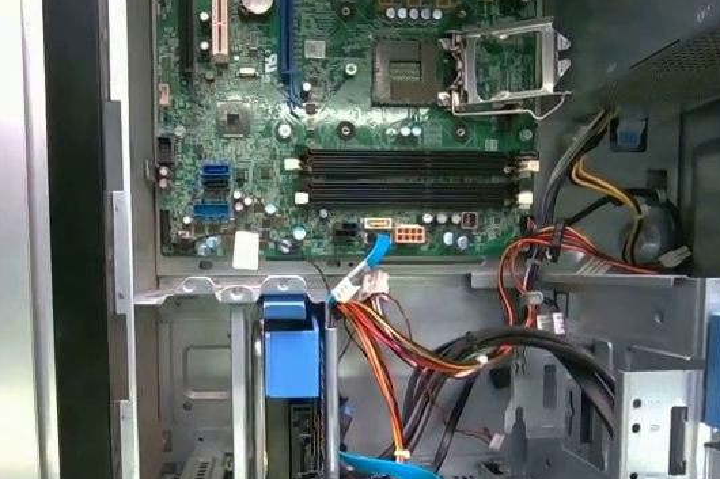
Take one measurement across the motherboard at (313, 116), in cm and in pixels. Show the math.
Real span: about 24.3 cm
Edges: (155, 116), (530, 116)
Span in pixels = 530 - 155 = 375 px
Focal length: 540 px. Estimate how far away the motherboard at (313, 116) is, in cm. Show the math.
Distance from the camera = focal length * real span / span in pixels = 540 * 24.3 / 375 = 35.0 cm
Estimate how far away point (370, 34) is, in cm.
34.3
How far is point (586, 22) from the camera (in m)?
0.31
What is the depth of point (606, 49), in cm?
29.0
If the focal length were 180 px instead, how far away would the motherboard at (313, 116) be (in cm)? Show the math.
Distance from the camera = focal length * real span / span in pixels = 180 * 24.3 / 375 = 11.7 cm
